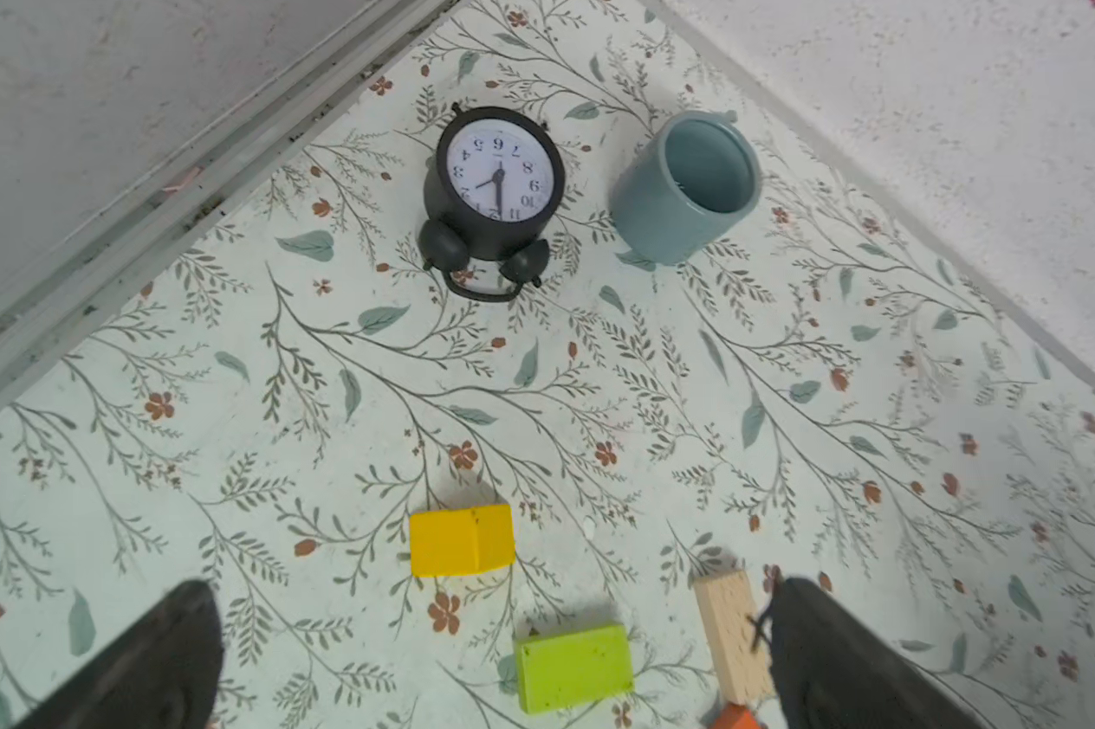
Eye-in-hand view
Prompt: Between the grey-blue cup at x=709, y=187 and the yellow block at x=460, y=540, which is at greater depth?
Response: the grey-blue cup

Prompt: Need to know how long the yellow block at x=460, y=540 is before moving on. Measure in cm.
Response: 5.5cm

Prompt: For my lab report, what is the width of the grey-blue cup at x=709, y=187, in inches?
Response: 2.8in

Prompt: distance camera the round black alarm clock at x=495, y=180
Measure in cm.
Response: 37.7cm

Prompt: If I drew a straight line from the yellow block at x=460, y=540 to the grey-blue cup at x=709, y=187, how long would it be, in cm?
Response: 27.1cm

